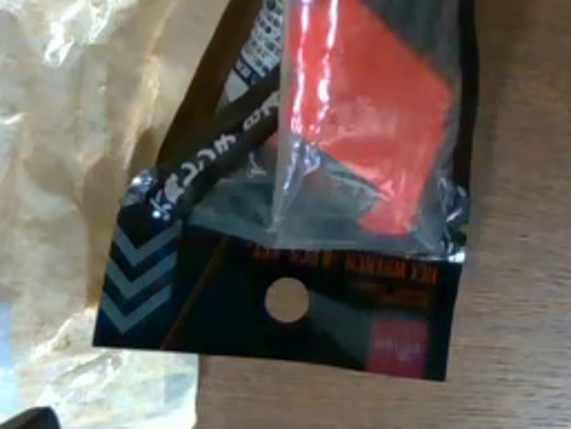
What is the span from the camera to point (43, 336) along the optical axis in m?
0.160

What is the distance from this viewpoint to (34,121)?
0.498 ft

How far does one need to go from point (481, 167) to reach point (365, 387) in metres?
0.071

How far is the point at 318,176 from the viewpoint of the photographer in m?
0.135

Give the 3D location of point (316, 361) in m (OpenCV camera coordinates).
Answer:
(0.008, 0.034, 0.170)

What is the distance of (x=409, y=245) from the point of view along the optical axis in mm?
160

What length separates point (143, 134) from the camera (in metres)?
0.156

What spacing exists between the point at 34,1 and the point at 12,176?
3.4 cm

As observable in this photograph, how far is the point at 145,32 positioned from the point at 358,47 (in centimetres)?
5.0

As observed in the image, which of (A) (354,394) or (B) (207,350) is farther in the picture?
(A) (354,394)

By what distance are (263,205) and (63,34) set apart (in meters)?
0.052

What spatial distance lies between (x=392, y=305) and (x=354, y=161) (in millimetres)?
48

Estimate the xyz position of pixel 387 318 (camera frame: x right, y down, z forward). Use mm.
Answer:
(24, 24, 168)

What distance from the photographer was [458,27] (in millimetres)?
128

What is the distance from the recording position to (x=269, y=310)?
16.8 cm

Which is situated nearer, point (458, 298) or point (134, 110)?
point (134, 110)

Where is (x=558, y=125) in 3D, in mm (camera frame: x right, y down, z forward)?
(60, -20, 152)

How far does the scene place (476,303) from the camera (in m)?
0.178

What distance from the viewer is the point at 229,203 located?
15.3 cm

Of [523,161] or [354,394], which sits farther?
[354,394]

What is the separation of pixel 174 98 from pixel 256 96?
0.017 metres
